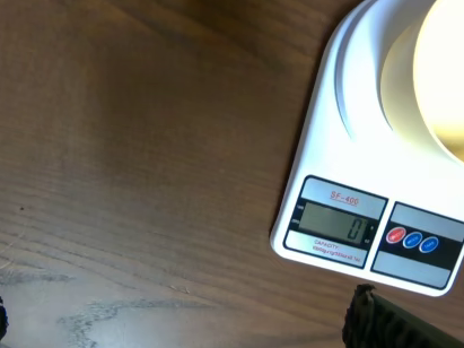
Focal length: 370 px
**Suppose you drive the end effector forward by 11 centimeters. Would you still come up short of the white scale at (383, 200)? Yes or no?**
Yes.

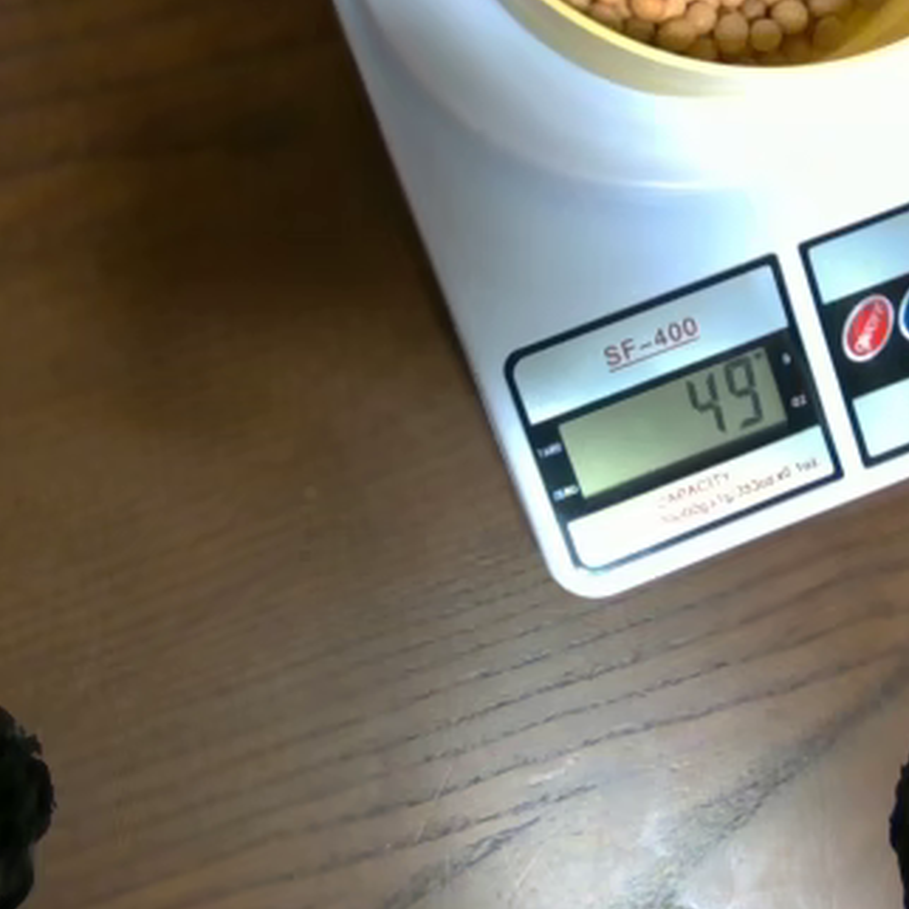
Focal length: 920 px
**Suppose you drive the end effector forward by 8 centimeters. Would you still come up short of the display? Yes or no?**
Yes.

